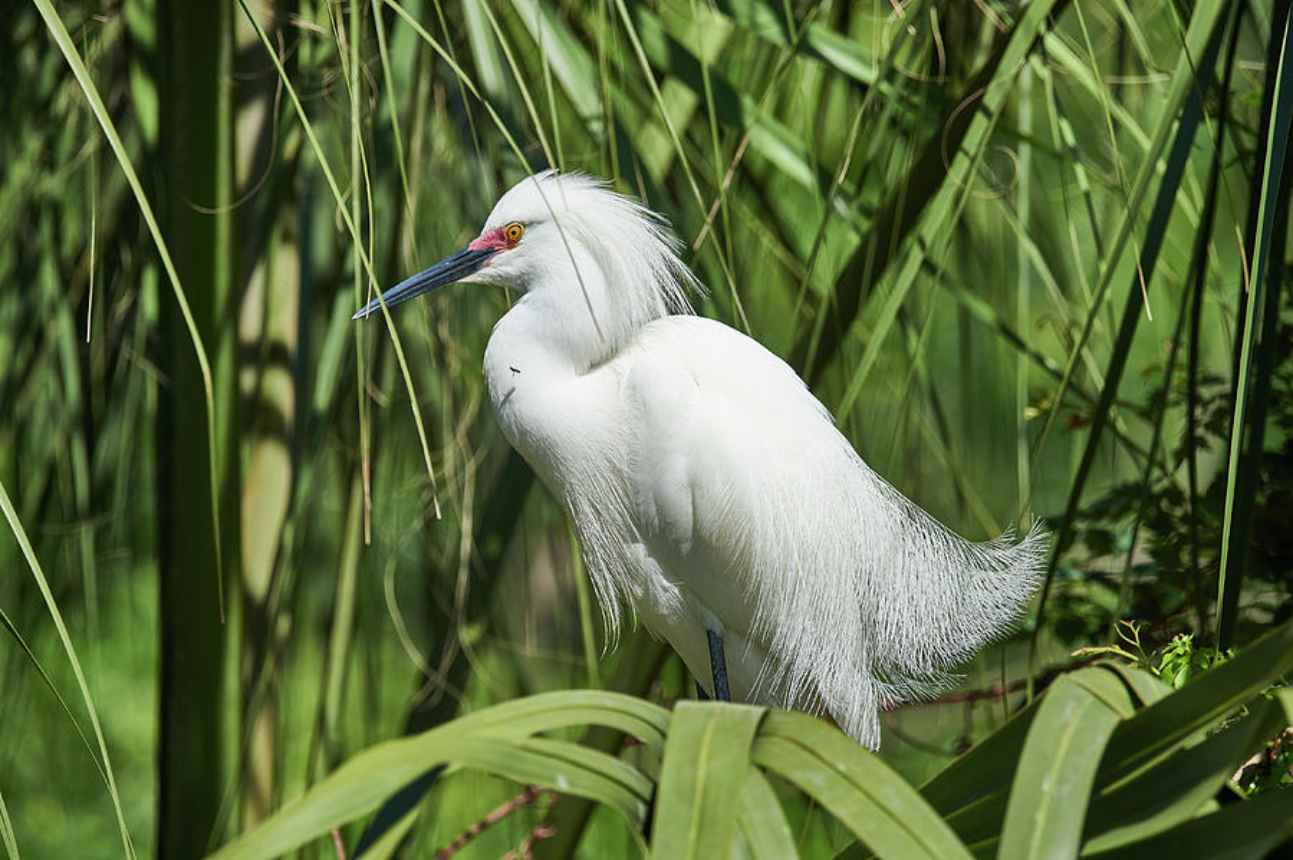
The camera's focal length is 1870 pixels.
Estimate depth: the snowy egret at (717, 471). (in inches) 41 inches
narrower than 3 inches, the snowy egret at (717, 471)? no
